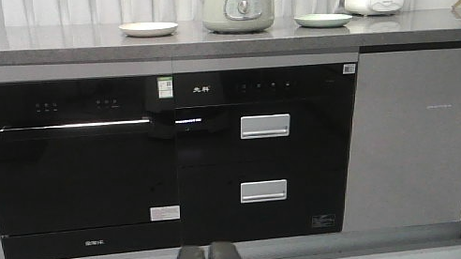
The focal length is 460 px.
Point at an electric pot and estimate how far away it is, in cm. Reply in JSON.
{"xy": [230, 9], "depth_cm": 145.9}
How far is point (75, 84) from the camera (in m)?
1.382
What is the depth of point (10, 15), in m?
1.878
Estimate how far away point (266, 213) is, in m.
1.658
